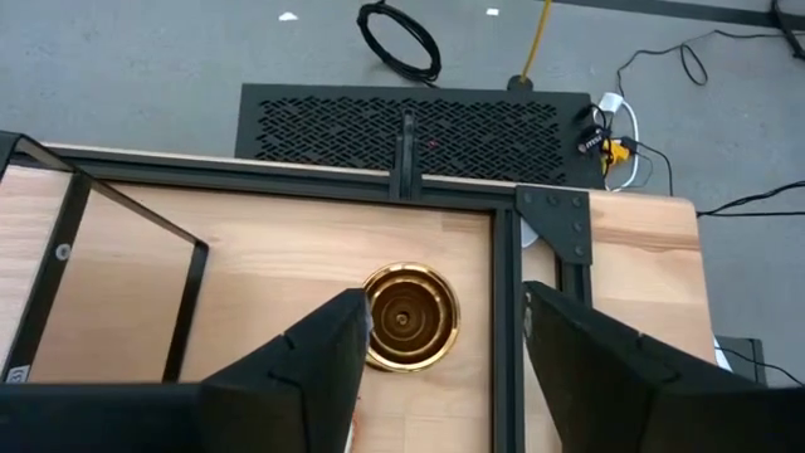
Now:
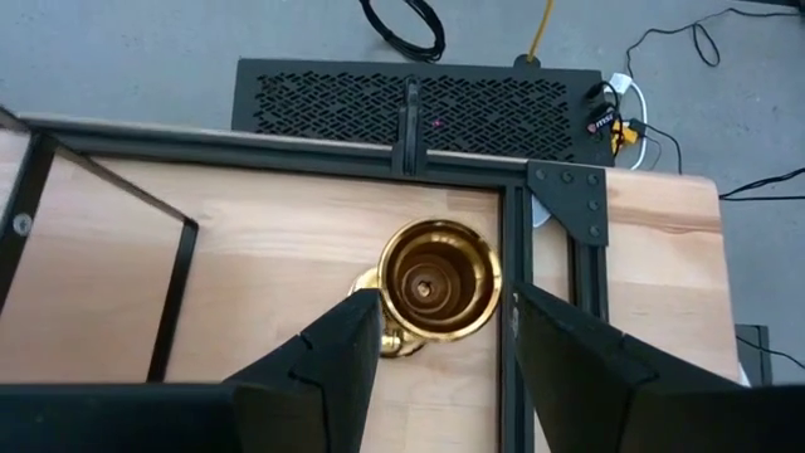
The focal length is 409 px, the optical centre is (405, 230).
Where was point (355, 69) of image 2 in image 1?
[354, 93]
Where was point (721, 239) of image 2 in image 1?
[700, 257]
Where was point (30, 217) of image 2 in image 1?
[69, 245]
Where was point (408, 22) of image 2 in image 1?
[404, 44]
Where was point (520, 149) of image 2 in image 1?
[513, 168]
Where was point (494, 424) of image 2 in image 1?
[487, 434]
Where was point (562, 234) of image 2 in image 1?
[550, 254]
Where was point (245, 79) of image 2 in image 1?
[249, 104]
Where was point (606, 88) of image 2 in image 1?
[595, 111]
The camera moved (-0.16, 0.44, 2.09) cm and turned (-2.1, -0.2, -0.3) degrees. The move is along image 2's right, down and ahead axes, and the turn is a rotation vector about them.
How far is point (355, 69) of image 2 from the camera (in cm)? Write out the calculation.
Match in image 1: (354, 93)
Lens distortion: small
Corrected for the turn = (354, 93) rotated by (2.1, 0.2, 0.3) degrees = (356, 76)
Shift in y = 76 - 69 = 7 px, too small to triangulate
Estimated depth ≈ 66.0 cm
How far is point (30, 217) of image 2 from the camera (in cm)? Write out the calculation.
Match in image 1: (69, 245)
Lens distortion: small
Corrected for the turn = (69, 245) rotated by (2.1, 0.2, 0.3) degrees = (72, 228)
Shift in x = 72 - 30 = 42 px
Pixels from centre = 72 - 405 = -333 px
Depth = (focal length × move right - pixels from centre × move ahead) / shift = (409 × (-0.16) - (-333) × 2.09) / 42 = (-65.44 - (-695.97)) / 42 = 630.53 / 42 = 15.0 cm
